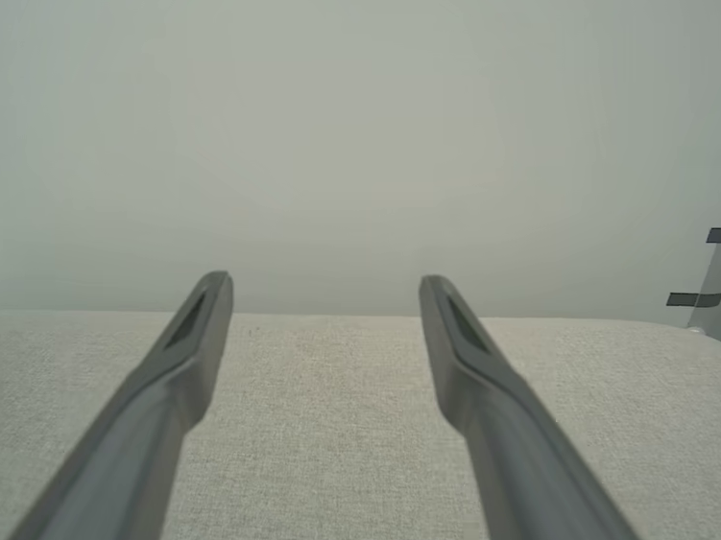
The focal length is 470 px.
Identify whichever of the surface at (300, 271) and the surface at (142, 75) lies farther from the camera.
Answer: That would be the surface at (300, 271).
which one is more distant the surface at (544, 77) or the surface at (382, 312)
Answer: Farther: the surface at (382, 312)
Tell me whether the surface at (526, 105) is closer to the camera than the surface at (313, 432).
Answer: Nope.
